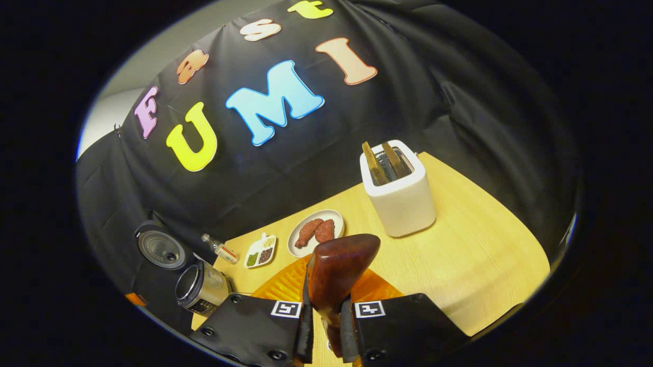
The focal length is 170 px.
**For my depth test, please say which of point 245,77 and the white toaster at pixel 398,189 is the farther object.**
Point 245,77

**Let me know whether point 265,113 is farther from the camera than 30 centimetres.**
Yes

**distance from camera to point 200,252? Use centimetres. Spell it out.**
Eighty-five centimetres

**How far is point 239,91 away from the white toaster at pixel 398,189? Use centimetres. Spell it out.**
Seventy-five centimetres

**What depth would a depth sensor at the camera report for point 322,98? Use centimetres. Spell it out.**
Sixty-three centimetres

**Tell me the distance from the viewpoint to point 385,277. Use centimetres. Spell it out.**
Twenty-eight centimetres

